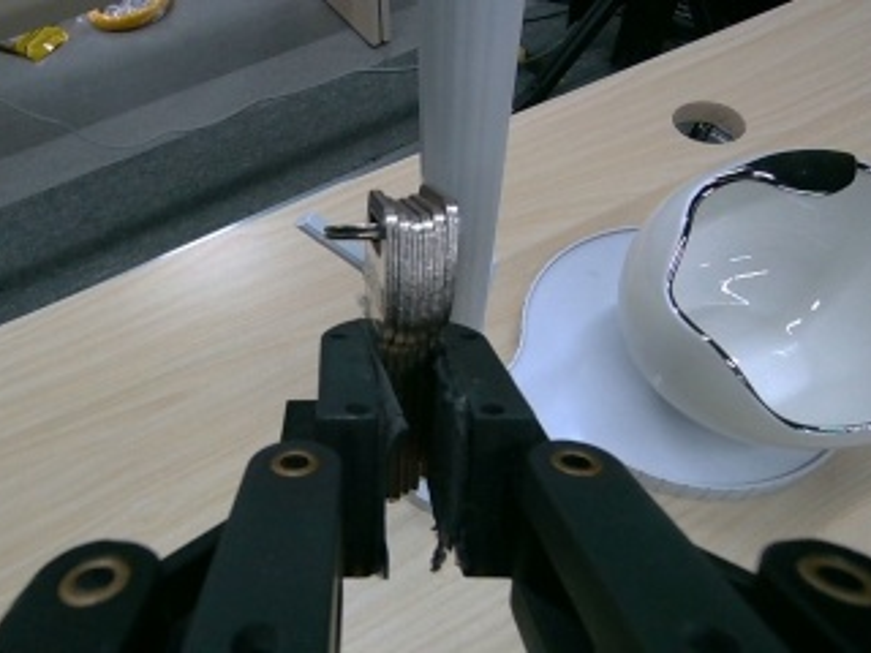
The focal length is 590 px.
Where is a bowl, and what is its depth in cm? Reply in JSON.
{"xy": [774, 278], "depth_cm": 29.5}
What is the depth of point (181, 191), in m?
1.410
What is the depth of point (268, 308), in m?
0.381
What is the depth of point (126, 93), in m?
1.650
